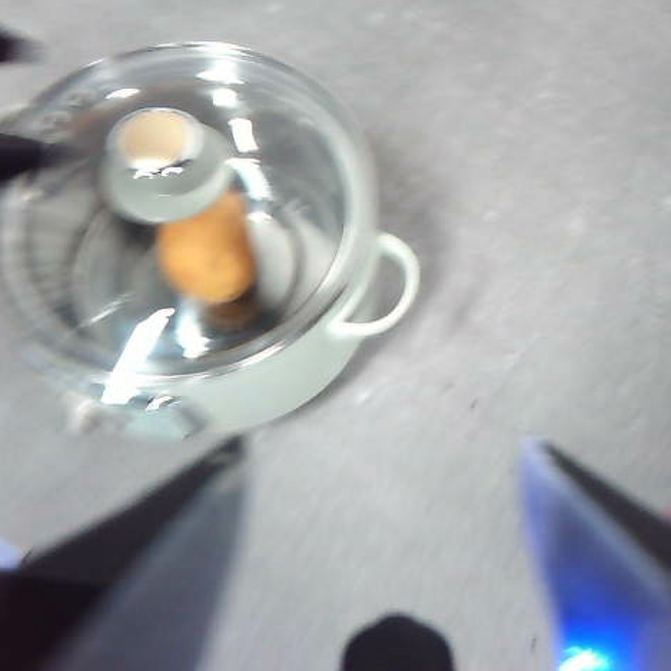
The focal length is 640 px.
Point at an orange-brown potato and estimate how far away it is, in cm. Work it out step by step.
Position in the image: (206, 259)
Opposite edges: (159, 257), (250, 243)
Apparent span = sqrt((250 - 159)^2 + (257 - 243)^2) = 92 px
Actual span ≈ 6.0 cm
Depth = focal length * actual span / apparent span = 640 * 6.0 / 92 = 41.7 cm
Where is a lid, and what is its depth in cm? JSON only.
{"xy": [199, 228], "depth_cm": 42.0}
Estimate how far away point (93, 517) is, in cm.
45.6
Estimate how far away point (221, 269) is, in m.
0.429
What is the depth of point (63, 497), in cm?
46.0
